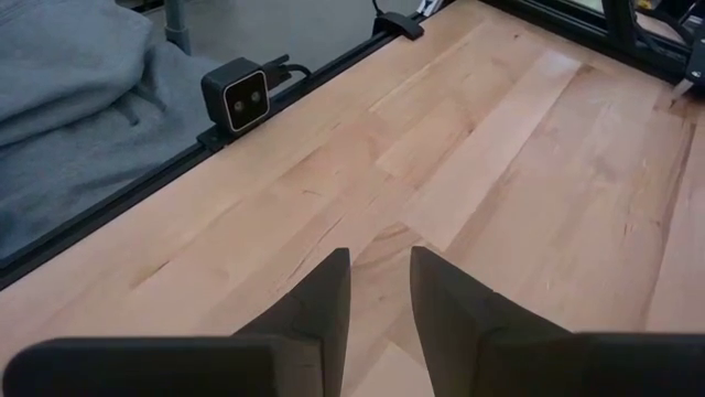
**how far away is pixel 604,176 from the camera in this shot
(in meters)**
0.336 m.

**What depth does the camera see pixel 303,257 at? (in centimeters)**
25.4 cm.

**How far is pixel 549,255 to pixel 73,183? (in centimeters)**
53.2 cm.

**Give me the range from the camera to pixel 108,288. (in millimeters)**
228 mm.

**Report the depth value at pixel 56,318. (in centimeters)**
21.5 cm.

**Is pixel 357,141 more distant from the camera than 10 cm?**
Yes.

